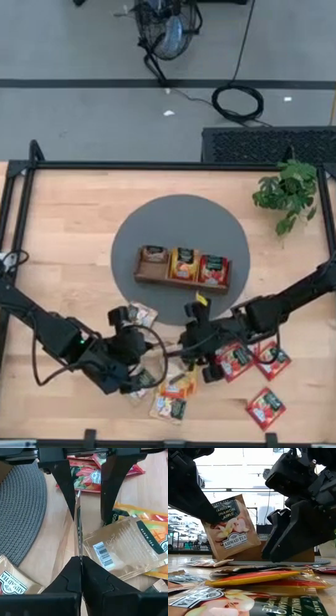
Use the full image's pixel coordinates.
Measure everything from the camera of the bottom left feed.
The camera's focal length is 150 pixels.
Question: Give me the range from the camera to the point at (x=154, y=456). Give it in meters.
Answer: 0.267 meters

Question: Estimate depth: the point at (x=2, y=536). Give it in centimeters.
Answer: 18.4 centimeters

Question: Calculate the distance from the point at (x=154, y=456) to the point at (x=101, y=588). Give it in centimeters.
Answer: 27.4 centimeters

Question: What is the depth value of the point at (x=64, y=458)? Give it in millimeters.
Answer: 137 millimeters

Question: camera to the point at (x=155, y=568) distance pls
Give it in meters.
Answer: 0.164 meters

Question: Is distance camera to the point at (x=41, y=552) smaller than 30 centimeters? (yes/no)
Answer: Yes

